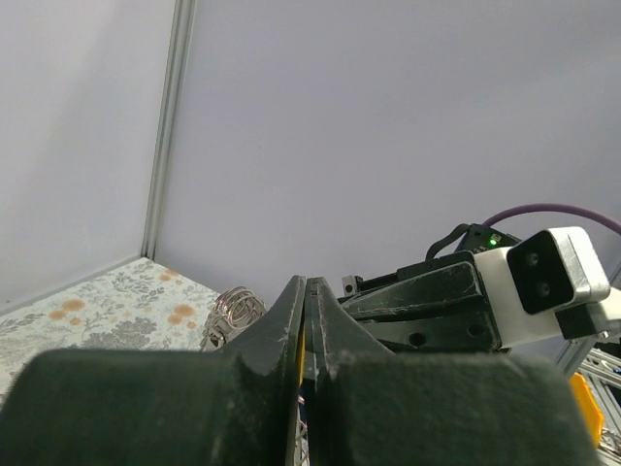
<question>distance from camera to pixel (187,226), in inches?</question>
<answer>39.4 in</answer>
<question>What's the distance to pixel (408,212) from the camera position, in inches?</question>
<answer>31.3 in</answer>
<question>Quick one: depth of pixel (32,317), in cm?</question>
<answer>70.7 cm</answer>
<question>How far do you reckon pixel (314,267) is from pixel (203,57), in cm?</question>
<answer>55.0 cm</answer>
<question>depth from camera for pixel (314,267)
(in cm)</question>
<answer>90.5 cm</answer>
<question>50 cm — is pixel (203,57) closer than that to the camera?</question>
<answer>no</answer>
